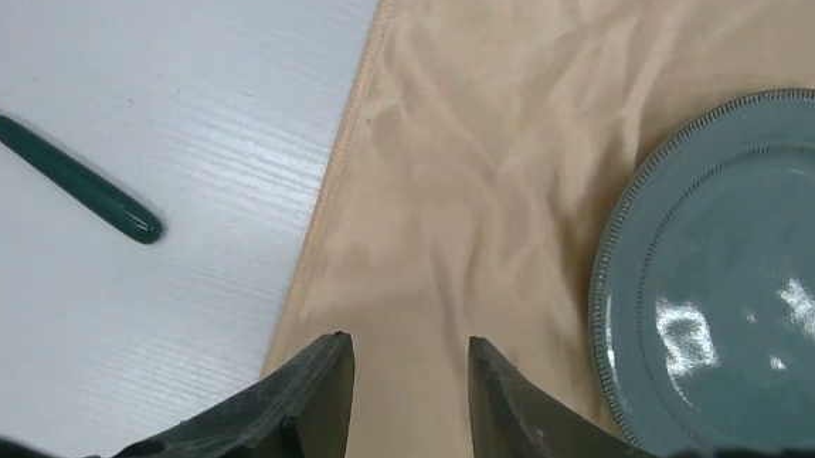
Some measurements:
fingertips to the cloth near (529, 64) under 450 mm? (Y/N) Y
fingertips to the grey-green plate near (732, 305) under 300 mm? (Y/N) Y
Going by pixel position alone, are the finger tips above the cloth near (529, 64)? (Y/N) N
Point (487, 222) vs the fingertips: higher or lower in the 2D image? higher
